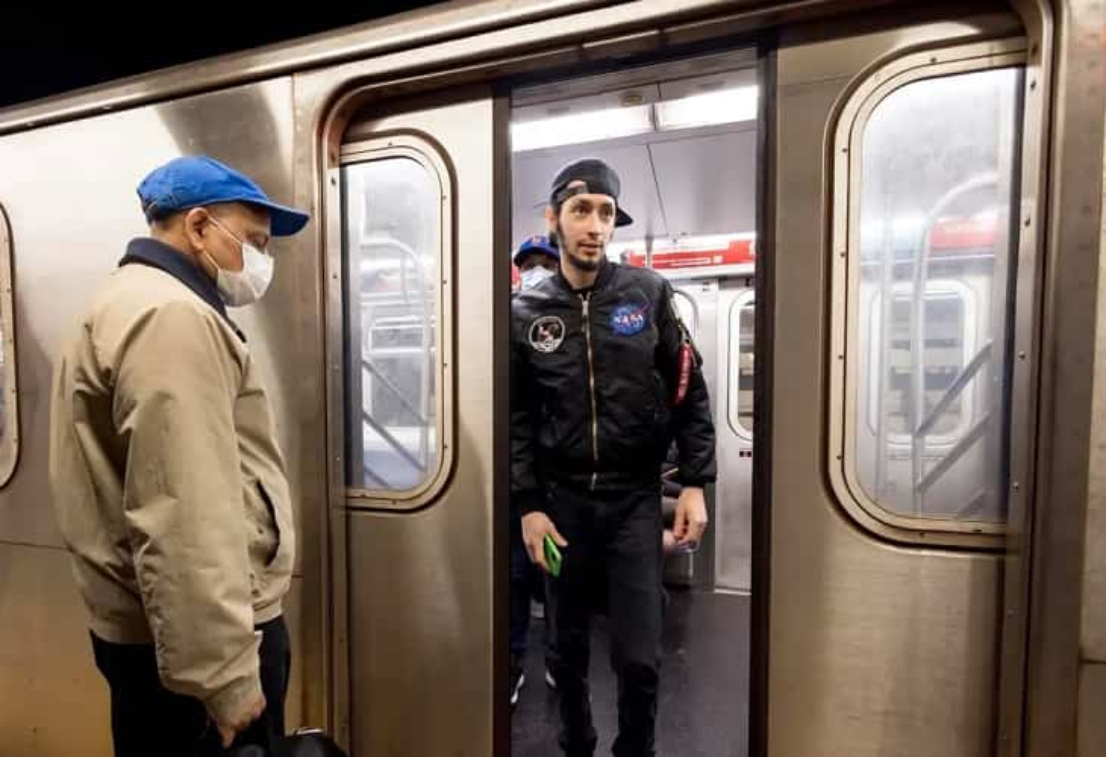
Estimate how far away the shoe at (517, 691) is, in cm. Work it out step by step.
Edges: (519, 671), (515, 707)
Real span parallel to the image plane ≈ 16.8 cm
Apparent span = sqrt((519 - 515)^2 + (707 - 671)^2) = 36 px
Focal length ≈ 570 px
Distance = focal length * real span / apparent span = 570 * 16.8 / 36 = 266.0 cm
